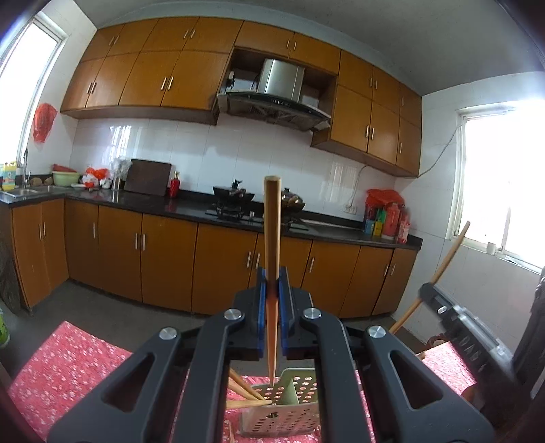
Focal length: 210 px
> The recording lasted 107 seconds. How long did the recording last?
107 seconds
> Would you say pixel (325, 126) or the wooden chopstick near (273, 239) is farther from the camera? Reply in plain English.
Comparing how far pixel (325, 126) and the wooden chopstick near (273, 239) are from the camera, the farther is pixel (325, 126).
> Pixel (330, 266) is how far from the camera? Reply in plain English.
Seen from the camera, pixel (330, 266) lies at a depth of 1.47 meters.
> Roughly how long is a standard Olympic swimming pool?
50 metres
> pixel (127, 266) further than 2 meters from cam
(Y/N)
N
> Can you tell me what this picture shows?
A robot gripper with thin wooden sticks and a small open container in front of it, in a kitchen with brown cabinets and a dark countertop.
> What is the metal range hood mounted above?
The stove
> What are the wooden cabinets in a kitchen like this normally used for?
They are used to store dishes, cookware and food.
